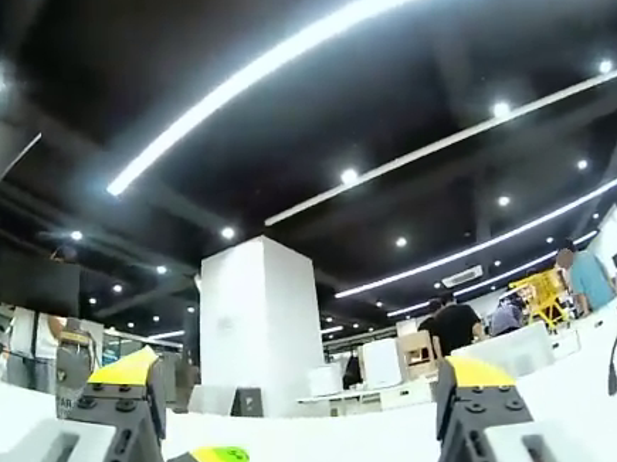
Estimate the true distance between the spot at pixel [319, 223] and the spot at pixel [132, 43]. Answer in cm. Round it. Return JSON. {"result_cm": 294}
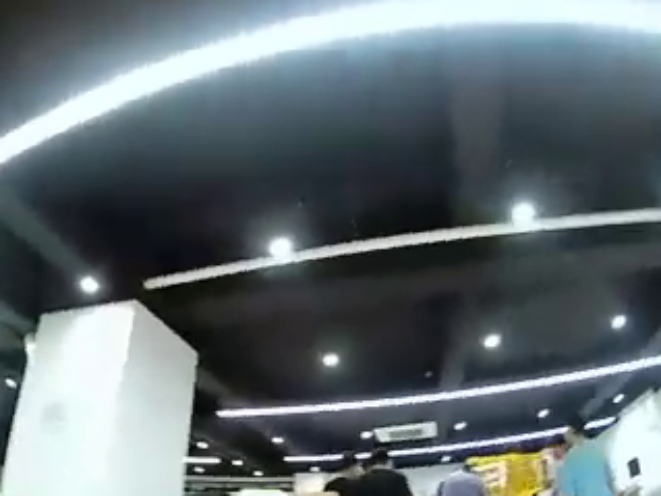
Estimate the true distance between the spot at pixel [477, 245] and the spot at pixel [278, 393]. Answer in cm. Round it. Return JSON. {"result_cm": 304}
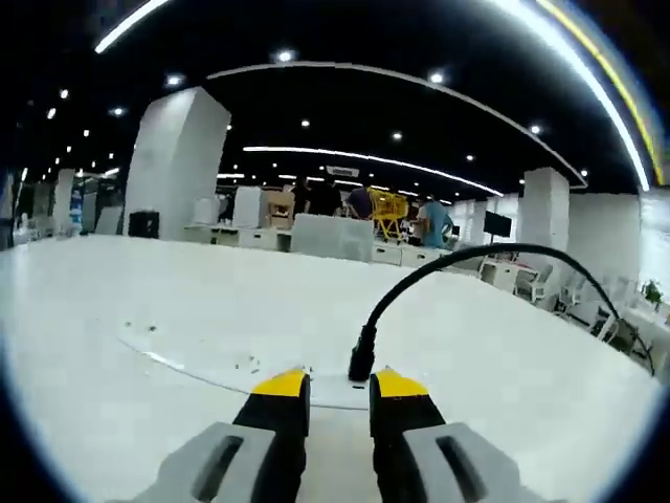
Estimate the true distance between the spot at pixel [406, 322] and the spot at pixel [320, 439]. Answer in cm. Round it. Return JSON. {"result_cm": 22}
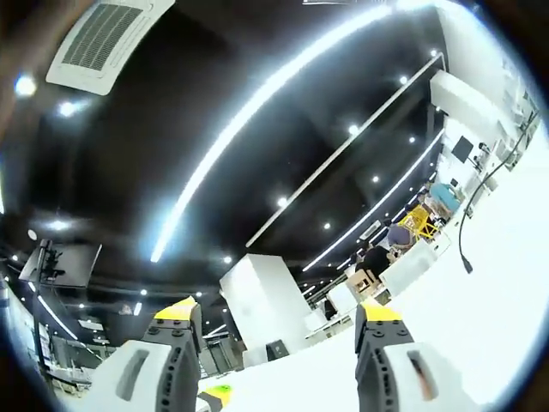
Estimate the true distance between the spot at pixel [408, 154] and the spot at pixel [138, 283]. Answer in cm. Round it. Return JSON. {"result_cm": 727}
